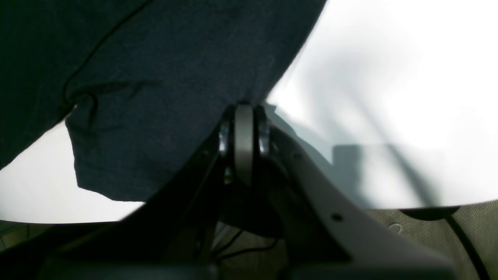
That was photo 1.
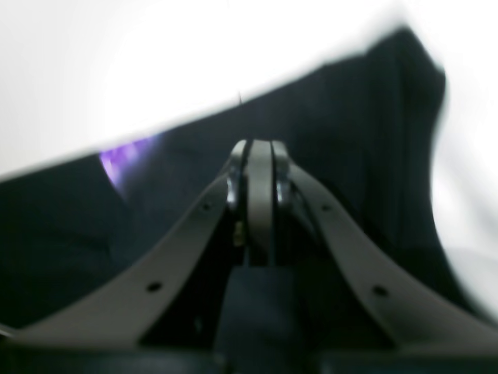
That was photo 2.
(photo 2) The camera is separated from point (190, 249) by 0.07 m.
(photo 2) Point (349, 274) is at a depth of 0.06 m.
